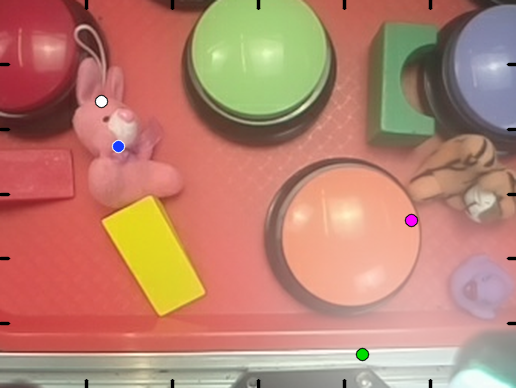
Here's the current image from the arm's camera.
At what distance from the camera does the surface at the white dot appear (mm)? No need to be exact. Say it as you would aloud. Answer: two hundred sixty-eight millimetres
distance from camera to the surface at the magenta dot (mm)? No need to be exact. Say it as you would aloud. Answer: two hundred sixty-five millimetres
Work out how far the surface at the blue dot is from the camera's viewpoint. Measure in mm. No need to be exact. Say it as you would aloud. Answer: two hundred fifty-six millimetres
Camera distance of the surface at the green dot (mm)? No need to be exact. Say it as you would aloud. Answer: two hundred seventy-three millimetres
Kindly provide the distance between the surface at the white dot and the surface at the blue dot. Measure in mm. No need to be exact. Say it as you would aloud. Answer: thirty millimetres
